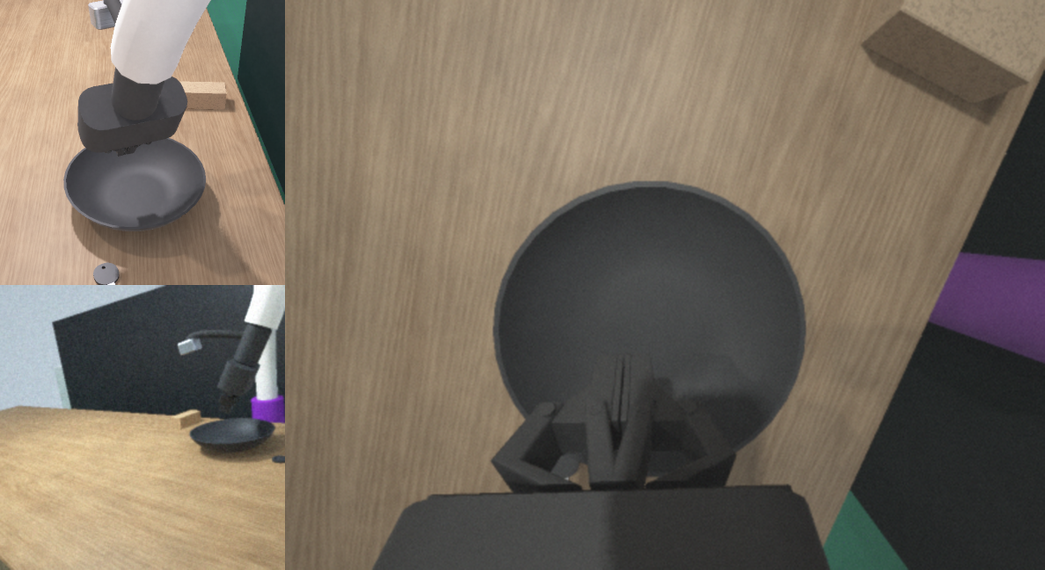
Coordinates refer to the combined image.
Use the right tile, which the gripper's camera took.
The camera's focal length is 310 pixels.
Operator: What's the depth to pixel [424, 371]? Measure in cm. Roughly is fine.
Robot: 21 centimetres
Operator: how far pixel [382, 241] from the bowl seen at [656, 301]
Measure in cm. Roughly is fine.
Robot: 17 centimetres
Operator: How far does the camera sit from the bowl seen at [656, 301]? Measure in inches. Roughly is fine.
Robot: 8 inches
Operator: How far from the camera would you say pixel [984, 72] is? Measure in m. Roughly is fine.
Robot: 0.16 metres
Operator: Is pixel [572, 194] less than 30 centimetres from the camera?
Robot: yep
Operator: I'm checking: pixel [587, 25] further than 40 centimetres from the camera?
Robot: nope
